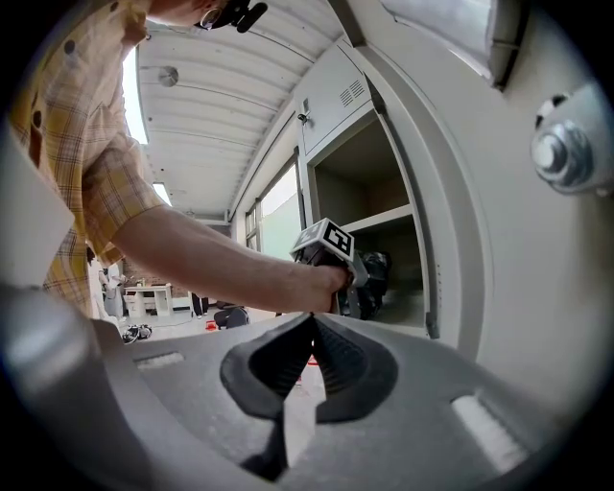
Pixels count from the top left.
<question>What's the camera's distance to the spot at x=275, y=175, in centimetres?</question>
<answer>Roughly 239.1 centimetres</answer>
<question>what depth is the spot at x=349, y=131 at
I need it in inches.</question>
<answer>Roughly 11.7 inches</answer>
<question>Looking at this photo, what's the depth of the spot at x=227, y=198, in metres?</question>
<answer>Roughly 3.484 metres</answer>
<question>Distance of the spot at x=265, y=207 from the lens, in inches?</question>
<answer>Roughly 115.0 inches</answer>
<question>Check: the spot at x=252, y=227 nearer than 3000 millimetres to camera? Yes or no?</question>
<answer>No</answer>
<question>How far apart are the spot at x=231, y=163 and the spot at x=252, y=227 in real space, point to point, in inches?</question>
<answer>Roughly 66.7 inches</answer>
